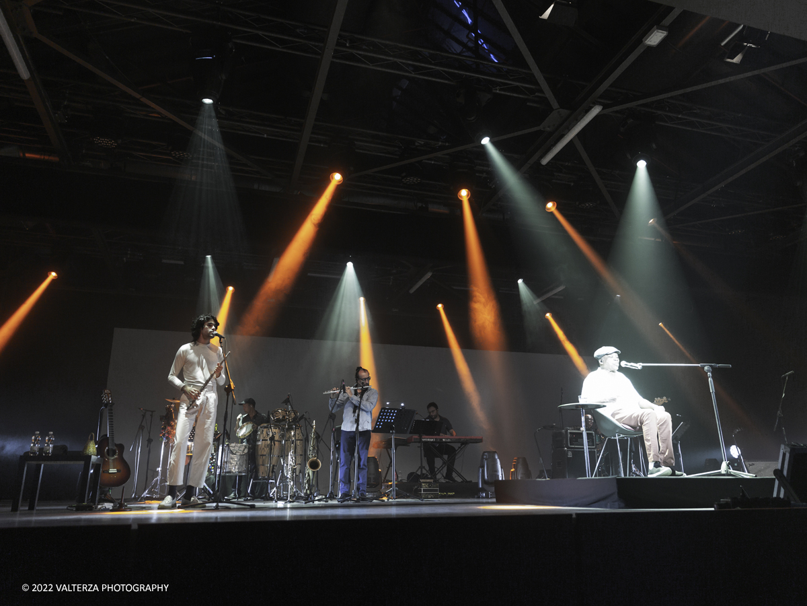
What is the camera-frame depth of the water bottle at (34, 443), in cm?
607.8
